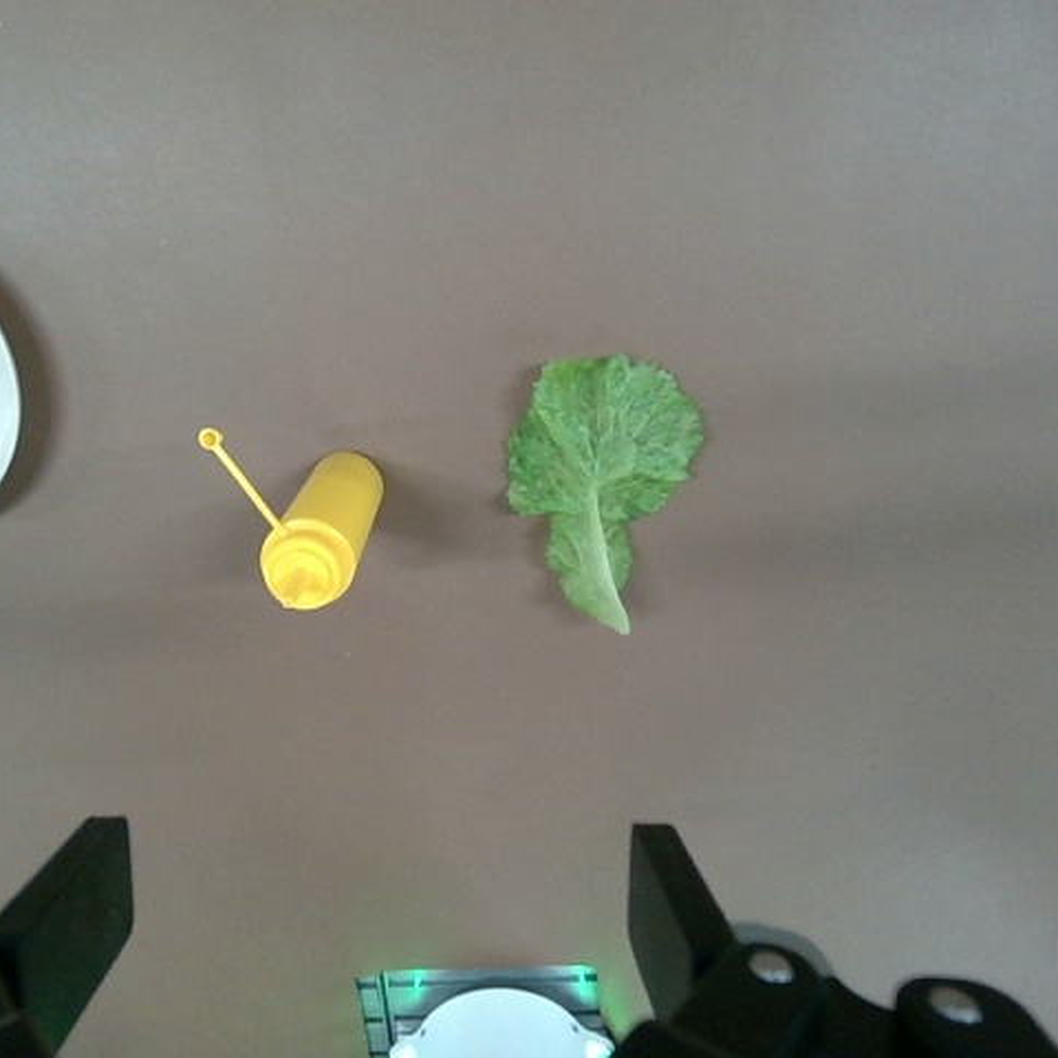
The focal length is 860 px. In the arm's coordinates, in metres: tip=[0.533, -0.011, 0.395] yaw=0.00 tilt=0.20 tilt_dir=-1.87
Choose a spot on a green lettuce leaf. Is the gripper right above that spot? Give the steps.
Green lettuce leaf: at (607, 439)
Going straight down, the gripper lands at: (458, 434)
Gap right in the picture ≈ 0.092 m
Gap up in the picture ≈ 0.001 m
Picture right, in the arm's axes = (cos(yaw), sin(yaw)) = (cos(0.00), sin(0.00)) = (1.000, 0.000)
Picture up, in the arm's axes = (-sin(yaw), cos(yaw)) = (0.000, 1.000)
Move = gap right · picture right + gap up · picture up = 0.092 · (1.000, 0.000) + 0.001 · (0.000, 1.000) = (0.092, 0.001) m
Target = tip + move = (0.533, -0.011) + (0.092, 0.001) = (0.625, -0.010) m
Length of the move = √(0.092² + 0.001²) = 0.092 m
Lined up (within 0.02 m)? 0.092 ≥ 0.02, so no
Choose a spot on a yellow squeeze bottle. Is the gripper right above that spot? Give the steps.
Yellow squeeze bottle: at (314, 549)
Going straight down, the gripper lands at: (458, 434)
Gap right in the picture ≈ -0.064 m
Gap up in the picture ≈ -0.026 m
Picture right, in the arm's axes = (cos(yaw), sin(yaw)) = (cos(0.00), sin(0.00)) = (1.000, 0.000)
Picture up, in the arm's axes = (-sin(yaw), cos(yaw)) = (0.000, 1.000)
Move = gap right · picture right + gap up · picture up = -0.064 · (1.000, 0.000) + (-0.026) · (0.000, 1.000) = (-0.064, -0.026) m
Target = tip + move = (0.533, -0.011) + (-0.064, -0.026) = (0.469, -0.037) m
Length of the move = √((-0.064)² + (-0.026)²) = 0.069 m
Lined up (within 0.02 m)? 0.069 ≥ 0.02, so no
